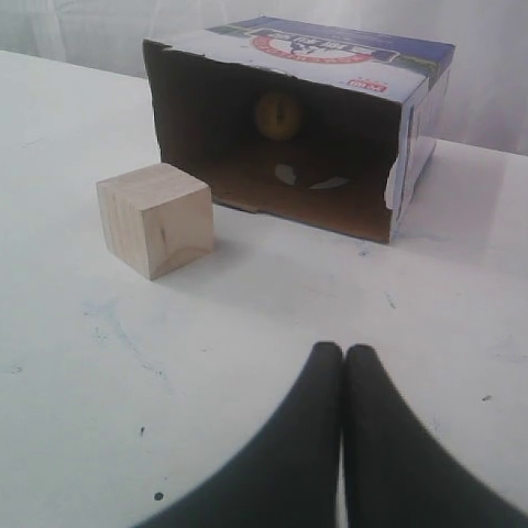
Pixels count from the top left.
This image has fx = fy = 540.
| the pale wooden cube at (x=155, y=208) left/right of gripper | left |
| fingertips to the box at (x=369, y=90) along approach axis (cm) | 35 |
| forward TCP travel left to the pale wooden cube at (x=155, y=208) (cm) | 28 |
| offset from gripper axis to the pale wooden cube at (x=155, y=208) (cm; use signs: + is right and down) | [-13, +4] |
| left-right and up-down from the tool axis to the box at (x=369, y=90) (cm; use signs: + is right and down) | [+2, -3] |
